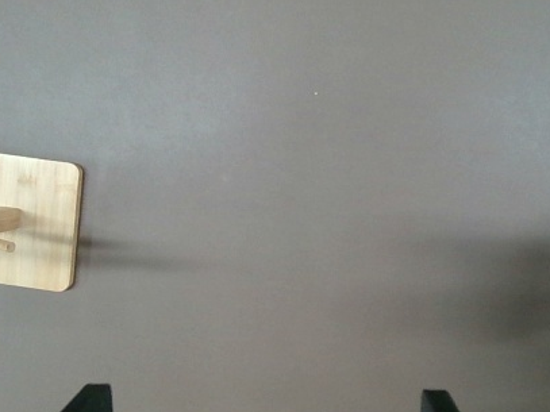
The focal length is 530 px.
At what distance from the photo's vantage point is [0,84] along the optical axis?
0.648 metres

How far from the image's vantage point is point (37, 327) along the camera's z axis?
666 millimetres

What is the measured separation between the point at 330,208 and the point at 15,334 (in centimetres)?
42.6

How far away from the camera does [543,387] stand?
63.4cm

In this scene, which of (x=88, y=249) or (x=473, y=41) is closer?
(x=473, y=41)

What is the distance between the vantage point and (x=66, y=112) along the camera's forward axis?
2.118ft

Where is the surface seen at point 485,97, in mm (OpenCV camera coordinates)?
(252, -129, 616)

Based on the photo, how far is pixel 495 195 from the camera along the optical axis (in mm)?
623

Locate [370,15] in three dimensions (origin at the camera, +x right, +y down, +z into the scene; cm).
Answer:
(11.4, -22.5, 61.7)

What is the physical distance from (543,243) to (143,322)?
504 millimetres

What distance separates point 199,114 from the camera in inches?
25.07

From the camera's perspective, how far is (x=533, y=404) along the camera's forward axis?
2.088ft

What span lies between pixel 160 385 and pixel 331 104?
16.13 inches

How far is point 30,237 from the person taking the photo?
2.147ft

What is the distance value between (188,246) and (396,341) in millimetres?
283

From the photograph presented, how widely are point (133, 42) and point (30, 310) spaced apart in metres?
0.354

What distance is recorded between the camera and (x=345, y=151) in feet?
2.066

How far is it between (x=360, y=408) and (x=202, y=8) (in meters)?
0.526

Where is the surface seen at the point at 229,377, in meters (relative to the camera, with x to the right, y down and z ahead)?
(-0.057, 0.216, 0.656)
